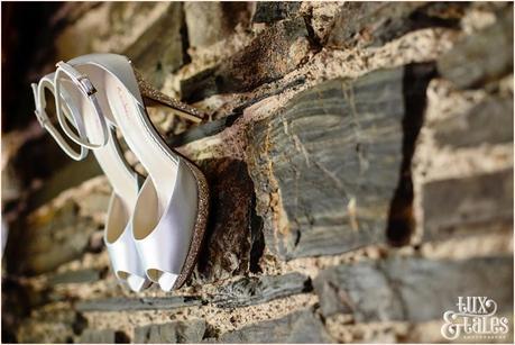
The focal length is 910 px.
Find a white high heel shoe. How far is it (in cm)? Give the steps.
Position in the image: (166, 173)
Edge pixels: (112, 54), (186, 277)
Apparent size = √((186 - 112)² + (277 - 54)²) = 235 px
Actual size ≈ 21.0 cm
Distance from the camera = focal length · actual size / apparent size = 910 · 21.0 / 235 = 81.3 cm
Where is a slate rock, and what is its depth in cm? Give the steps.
Position in the image: (337, 161)
Edge pixels: (269, 248), (422, 64)
Apparent size = √((422 - 269)² + (248 - 64)²) = 239 px
Actual size ≈ 18.9 cm
Distance from the camera = focal length · actual size / apparent size = 910 · 18.9 / 239 = 72.0 cm
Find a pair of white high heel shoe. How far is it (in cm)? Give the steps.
Position in the image: (136, 202)
Edge pixels: (80, 56), (183, 283)
Apparent size = √((183 - 80)² + (283 - 56)²) = 249 px
Actual size ≈ 22.9 cm
Distance from the camera = focal length · actual size / apparent size = 910 · 22.9 / 249 = 83.7 cm
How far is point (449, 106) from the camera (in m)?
0.664
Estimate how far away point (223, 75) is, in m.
0.843
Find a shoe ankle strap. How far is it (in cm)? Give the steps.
Position in the image: (90, 97)
Edge pixels: (64, 62), (94, 148)
Apparent size = √((94 - 64)² + (148 - 62)²) = 91 px
Actual size ≈ 7.9 cm
Distance from the camera = focal length · actual size / apparent size = 910 · 7.9 / 91 = 79.0 cm
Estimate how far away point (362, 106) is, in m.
0.704
